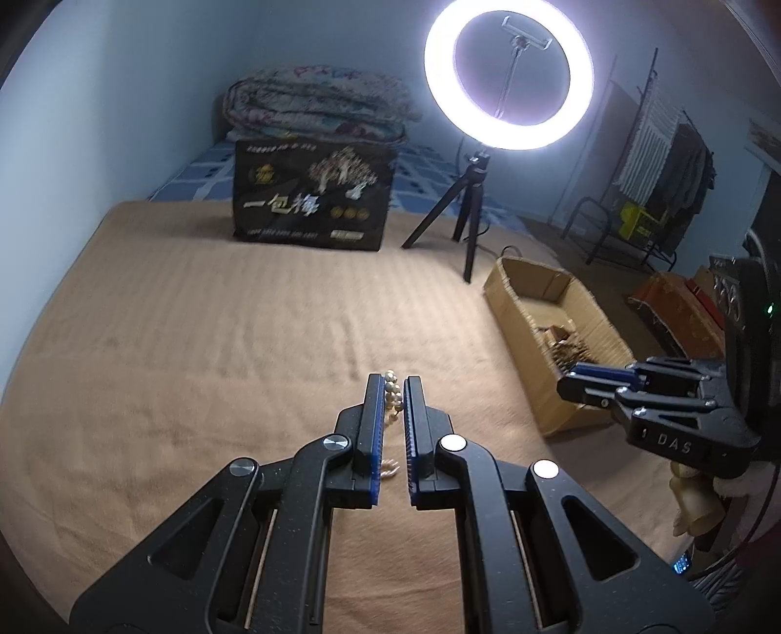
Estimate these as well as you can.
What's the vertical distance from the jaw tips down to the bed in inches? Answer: Approximately 5.2 in
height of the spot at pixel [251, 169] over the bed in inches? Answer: Approximately 4.4 in
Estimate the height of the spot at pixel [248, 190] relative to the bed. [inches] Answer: Approximately 3.2 in
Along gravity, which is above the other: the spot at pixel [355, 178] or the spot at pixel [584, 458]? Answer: The spot at pixel [355, 178]
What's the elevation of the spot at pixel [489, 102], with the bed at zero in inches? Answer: Approximately 10.8 in
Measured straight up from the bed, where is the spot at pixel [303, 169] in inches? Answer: Approximately 4.4 in
